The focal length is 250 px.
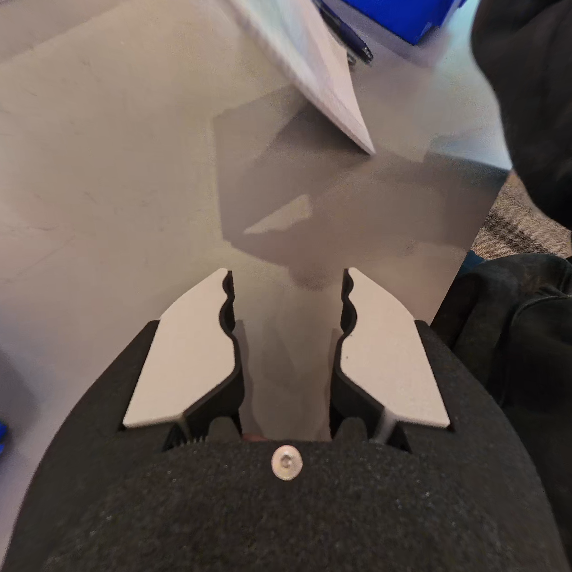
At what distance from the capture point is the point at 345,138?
246mm

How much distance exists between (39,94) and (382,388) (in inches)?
13.03

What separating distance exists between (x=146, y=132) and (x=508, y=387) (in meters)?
0.407

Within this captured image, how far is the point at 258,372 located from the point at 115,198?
6.66 inches

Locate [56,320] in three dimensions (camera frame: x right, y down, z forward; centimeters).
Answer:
(-14.6, 2.2, 16.3)

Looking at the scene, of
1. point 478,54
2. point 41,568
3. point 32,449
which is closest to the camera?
point 41,568

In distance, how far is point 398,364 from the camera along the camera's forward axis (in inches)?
2.87

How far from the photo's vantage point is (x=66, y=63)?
0.748ft

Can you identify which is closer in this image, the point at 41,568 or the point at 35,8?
the point at 41,568

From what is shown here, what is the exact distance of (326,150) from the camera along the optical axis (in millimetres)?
237

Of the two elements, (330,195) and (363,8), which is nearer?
(330,195)

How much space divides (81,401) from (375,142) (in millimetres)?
289

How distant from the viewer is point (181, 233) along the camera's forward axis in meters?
0.192

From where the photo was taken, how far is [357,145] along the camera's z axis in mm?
244

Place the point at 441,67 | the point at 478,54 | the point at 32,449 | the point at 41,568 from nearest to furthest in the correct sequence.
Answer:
1. the point at 41,568
2. the point at 32,449
3. the point at 478,54
4. the point at 441,67

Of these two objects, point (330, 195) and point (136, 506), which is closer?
point (136, 506)

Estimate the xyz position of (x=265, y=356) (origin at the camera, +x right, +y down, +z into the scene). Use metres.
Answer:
(-0.014, 0.049, 0.172)

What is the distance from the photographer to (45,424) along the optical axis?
0.145 m

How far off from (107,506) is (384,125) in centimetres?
32.4

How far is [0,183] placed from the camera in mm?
186

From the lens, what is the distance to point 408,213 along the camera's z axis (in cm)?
22.7

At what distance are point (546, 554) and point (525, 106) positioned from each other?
0.262m

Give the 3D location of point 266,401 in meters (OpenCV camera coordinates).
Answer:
(-0.013, 0.076, 0.163)
